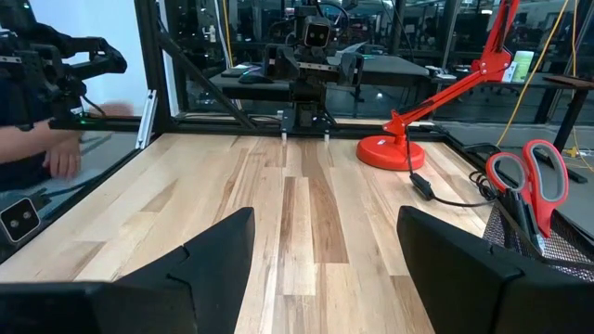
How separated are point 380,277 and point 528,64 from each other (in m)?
2.61

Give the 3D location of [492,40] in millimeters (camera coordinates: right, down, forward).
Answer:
(354, -238, 555)

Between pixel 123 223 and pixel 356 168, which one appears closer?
pixel 123 223

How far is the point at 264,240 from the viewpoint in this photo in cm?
40.1

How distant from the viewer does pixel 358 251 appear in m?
0.39

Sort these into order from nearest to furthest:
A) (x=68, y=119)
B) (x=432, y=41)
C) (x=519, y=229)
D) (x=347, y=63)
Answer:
(x=519, y=229)
(x=347, y=63)
(x=68, y=119)
(x=432, y=41)

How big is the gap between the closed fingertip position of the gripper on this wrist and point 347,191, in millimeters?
428

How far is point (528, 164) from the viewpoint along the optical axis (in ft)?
1.05

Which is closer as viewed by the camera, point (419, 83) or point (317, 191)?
point (317, 191)

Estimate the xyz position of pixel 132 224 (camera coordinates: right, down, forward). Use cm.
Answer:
(-23.8, 7.9, 41.6)

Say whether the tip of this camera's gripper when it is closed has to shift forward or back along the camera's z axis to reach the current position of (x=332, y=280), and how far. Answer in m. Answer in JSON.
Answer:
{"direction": "forward", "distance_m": 0.235}

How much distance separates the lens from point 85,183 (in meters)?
0.50

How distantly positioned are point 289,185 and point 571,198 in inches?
107.30

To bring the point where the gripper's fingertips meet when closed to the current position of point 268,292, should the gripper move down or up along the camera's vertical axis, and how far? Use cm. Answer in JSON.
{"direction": "down", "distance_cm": 11.6}

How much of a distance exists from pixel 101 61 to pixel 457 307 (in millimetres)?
922

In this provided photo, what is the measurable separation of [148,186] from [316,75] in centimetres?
37.2

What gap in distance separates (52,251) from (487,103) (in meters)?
4.27

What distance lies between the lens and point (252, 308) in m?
0.30

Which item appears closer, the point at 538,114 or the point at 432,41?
the point at 432,41

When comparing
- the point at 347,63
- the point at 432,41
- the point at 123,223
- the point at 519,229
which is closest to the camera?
the point at 519,229

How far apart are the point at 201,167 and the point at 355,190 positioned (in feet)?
0.98

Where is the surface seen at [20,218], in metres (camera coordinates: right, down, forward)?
(-0.347, 0.062, 0.365)

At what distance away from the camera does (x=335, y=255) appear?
38.2 centimetres

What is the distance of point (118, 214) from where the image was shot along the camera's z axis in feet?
1.42

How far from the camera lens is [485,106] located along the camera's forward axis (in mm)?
3657

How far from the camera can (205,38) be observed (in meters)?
3.32

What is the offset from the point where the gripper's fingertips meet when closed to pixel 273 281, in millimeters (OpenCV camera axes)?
(-44, 110, 229)
